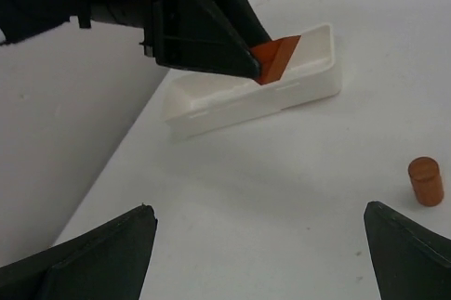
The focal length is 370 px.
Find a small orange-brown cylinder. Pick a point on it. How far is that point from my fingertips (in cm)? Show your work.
Where the fingertips would meet: pixel (259, 211), depth ≈ 14.9 cm
Small orange-brown cylinder: pixel (424, 170), depth ≈ 35.3 cm
Forward = object depth − fingertip depth = 35.3 − 14.9 = 20.4 cm
Right of the fingertips ≈ 15.2 cm
Down from the fingertips ≈ -1.3 cm
Straight-line distance = √(forward² + right² + down²) = √(20.4² + 15.2² + (-1.3)²) = 25.5 cm
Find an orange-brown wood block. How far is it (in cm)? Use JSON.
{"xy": [273, 54], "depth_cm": 27.1}
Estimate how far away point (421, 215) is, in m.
0.39
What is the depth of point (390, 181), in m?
0.43
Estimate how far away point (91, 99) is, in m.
0.75
